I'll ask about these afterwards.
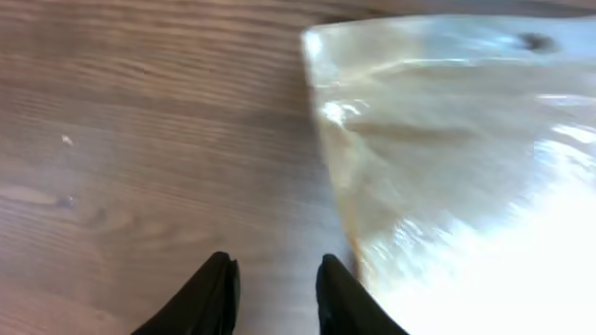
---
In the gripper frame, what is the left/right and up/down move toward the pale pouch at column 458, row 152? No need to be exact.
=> 9 cm to the right, 0 cm up
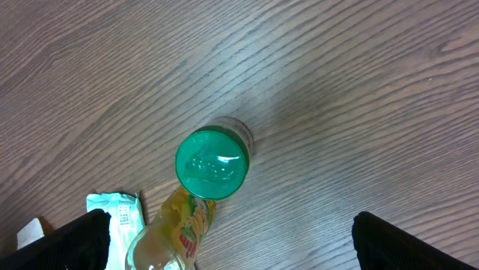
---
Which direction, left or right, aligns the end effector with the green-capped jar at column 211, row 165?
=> left
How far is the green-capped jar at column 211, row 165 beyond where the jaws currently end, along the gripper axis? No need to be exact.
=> 11 cm
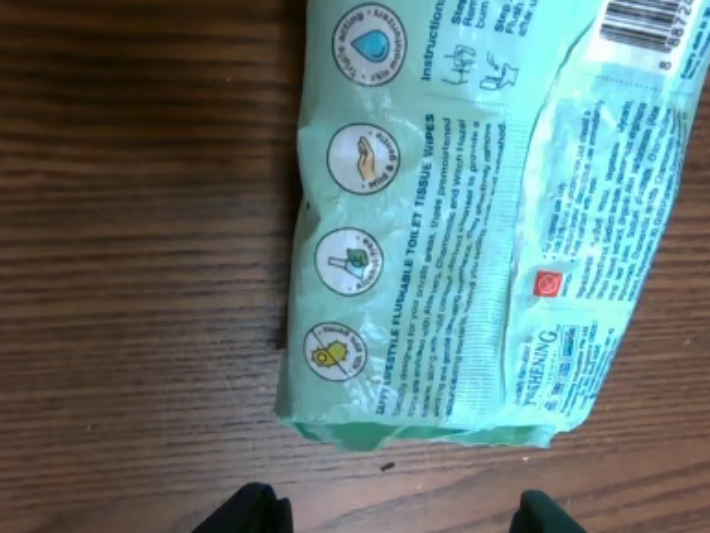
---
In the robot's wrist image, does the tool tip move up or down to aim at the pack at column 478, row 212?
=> up
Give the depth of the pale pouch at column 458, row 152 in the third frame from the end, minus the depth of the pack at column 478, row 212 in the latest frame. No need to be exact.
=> 4 cm
